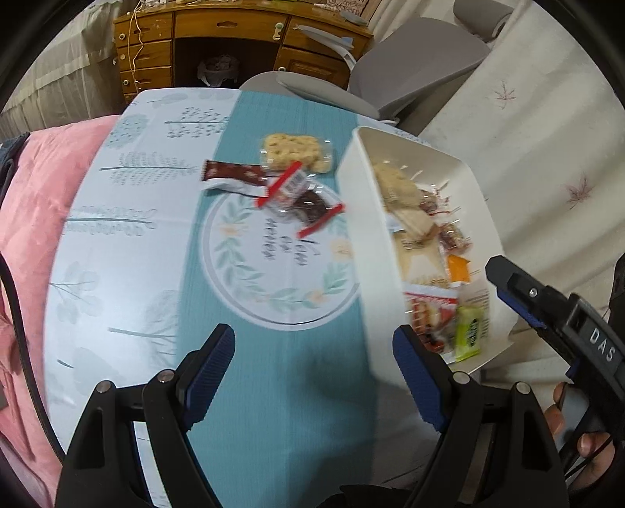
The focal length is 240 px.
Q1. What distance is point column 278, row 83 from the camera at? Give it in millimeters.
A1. around 364mm

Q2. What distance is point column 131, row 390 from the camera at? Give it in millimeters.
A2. around 61mm

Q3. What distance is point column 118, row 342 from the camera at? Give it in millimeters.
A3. around 185mm

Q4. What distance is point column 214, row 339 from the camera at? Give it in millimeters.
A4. around 95mm

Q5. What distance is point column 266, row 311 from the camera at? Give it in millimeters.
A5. around 248mm

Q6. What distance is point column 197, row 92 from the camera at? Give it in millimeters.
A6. around 320mm

